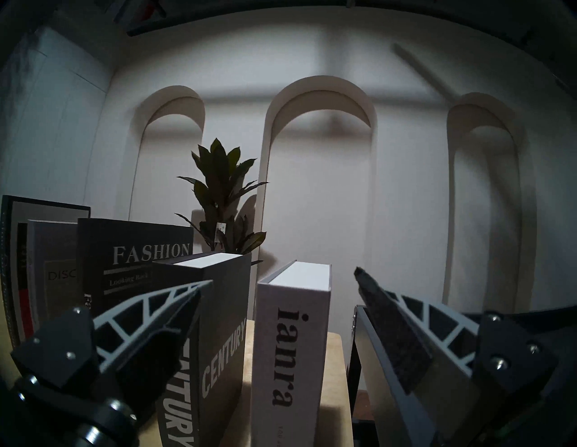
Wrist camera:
The surface at 146,49: less than 70cm from camera? (Y/N)

N.

distance the surface at 275,265 and the surface at 499,237

Estimated: 174cm.

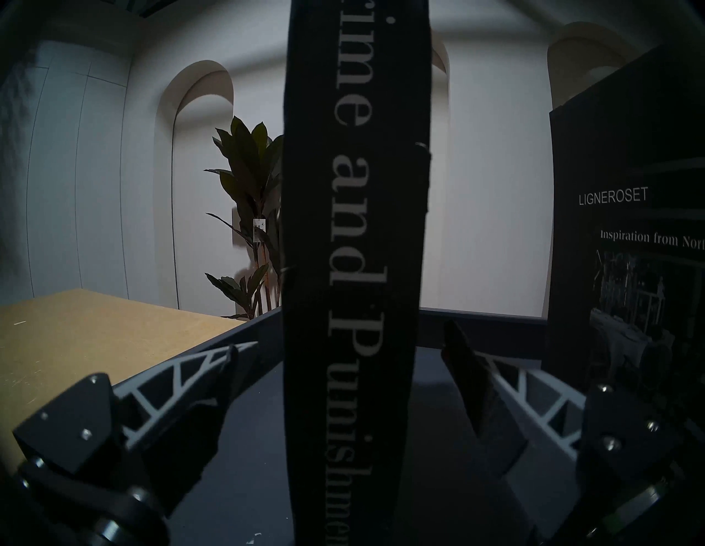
The surface at 263,521: less than 30cm from camera? (Y/N)

Y.

distance the surface at 489,178 and the surface at 444,188

Estimated: 27cm.

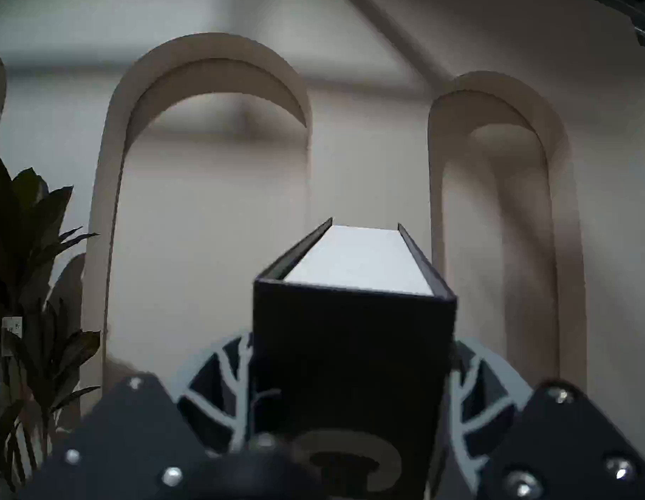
The surface at 520,16: less than 90cm from camera? (Y/N)

N.

distance the surface at 592,270 and the surface at 495,197

Estimated: 57cm.

